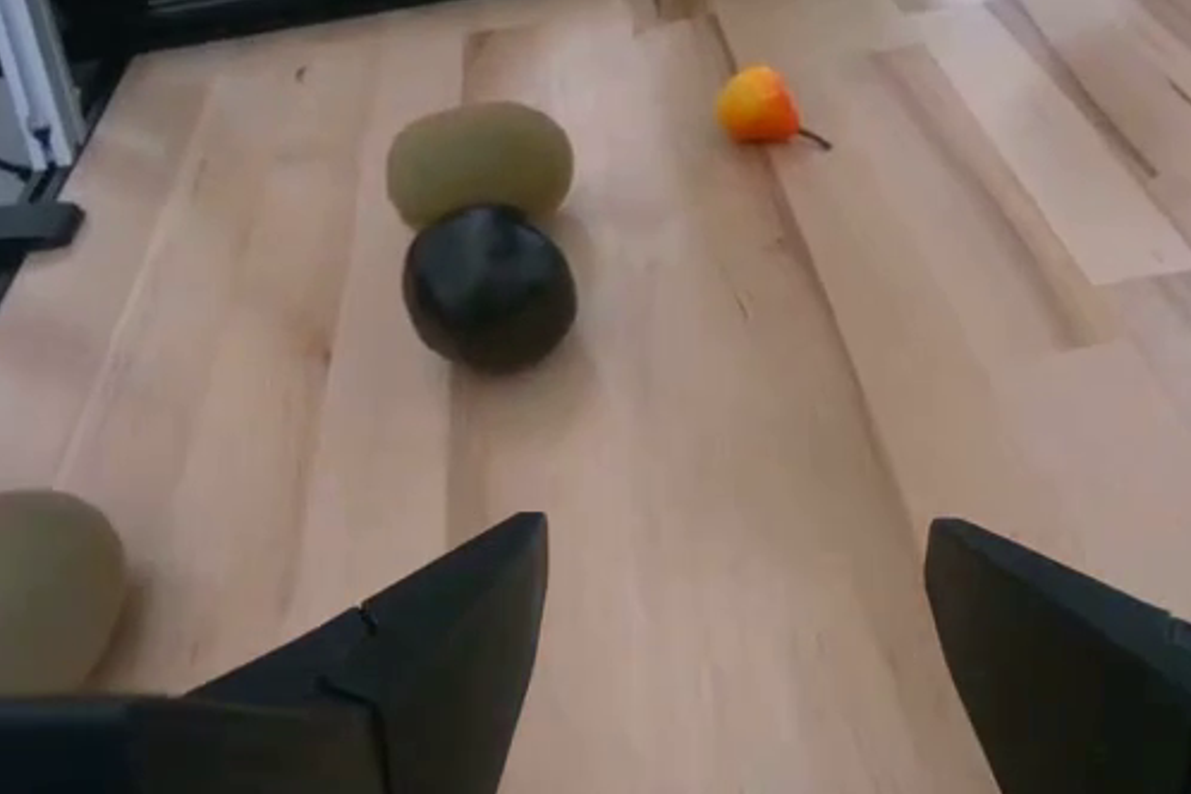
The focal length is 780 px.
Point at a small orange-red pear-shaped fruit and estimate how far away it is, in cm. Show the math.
Position in the image: (756, 111)
Endpoints: (743, 139), (794, 103)
Apparent span = sqrt((794 - 743)^2 + (139 - 103)^2) = 62 px
True span: about 2.6 cm
Depth = focal length * true span / apparent span = 780 * 2.6 / 62 = 32.7 cm
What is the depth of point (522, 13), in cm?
43.9
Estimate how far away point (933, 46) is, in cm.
38.0
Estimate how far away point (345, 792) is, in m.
0.06
